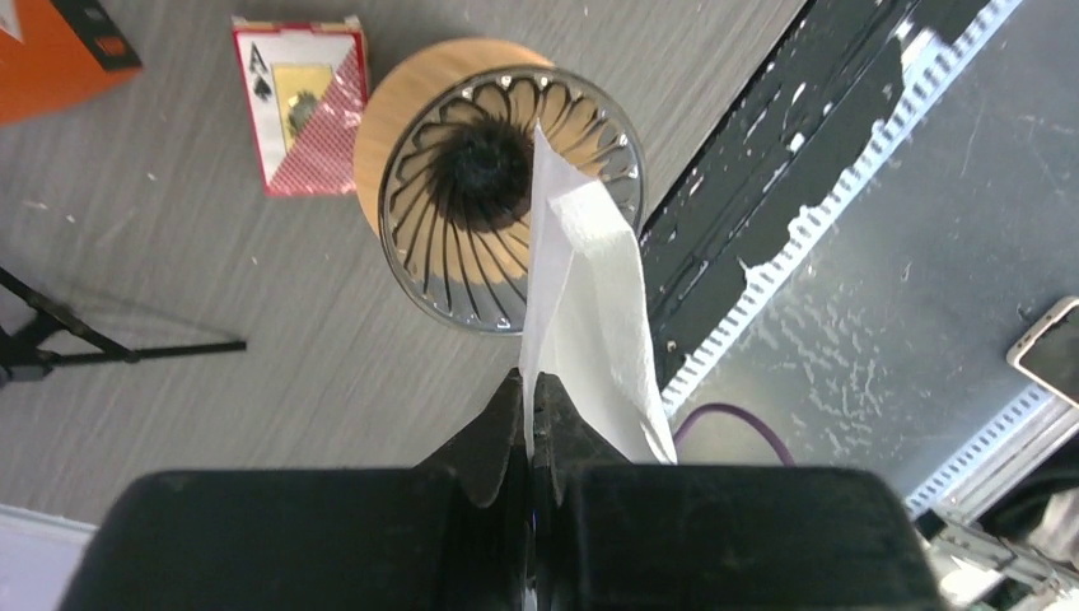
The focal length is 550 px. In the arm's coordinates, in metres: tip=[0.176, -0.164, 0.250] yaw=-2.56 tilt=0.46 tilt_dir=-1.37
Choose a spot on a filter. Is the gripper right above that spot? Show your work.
Filter: at (589, 287)
Where the gripper would land: (483, 222)
Error right in the picture ≈ 0.014 m
Error up in the picture ≈ 0.025 m (measured in the arm's xy plane; from this camera angle, the point appears below the landing spot)
Picture right, in the arm's axes = (cos(yaw), sin(yaw)) = (cos(-2.56), sin(-2.56)) = (-0.836, -0.549)
Picture up, in the arm's axes = (-sin(yaw), cos(yaw)) = (0.549, -0.836)
Move = error right · picture right + error up · picture up = 0.014 · (-0.836, -0.549) + 0.025 · (0.549, -0.836) = (0.002, -0.029) m
Goal = tip + move = (0.176, -0.164) + (0.002, -0.029) = (0.178, -0.193) m
Distance to move = √(0.002² + (-0.029)²) = 0.029 m
Lined up (within 0.02 m)? 0.029 ≥ 0.02, so no
